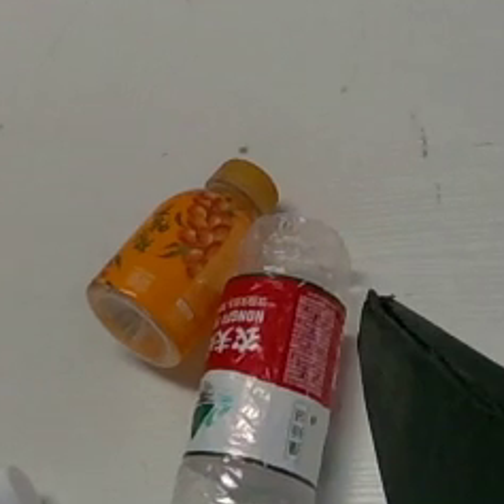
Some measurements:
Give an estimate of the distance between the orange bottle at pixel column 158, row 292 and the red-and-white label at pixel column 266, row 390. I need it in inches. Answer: 3 in
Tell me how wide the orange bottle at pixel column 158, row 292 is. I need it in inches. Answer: 2 in
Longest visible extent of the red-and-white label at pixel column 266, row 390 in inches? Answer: 3 in
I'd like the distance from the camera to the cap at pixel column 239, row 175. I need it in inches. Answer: 19 in
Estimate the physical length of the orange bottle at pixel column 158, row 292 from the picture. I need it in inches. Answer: 5 in
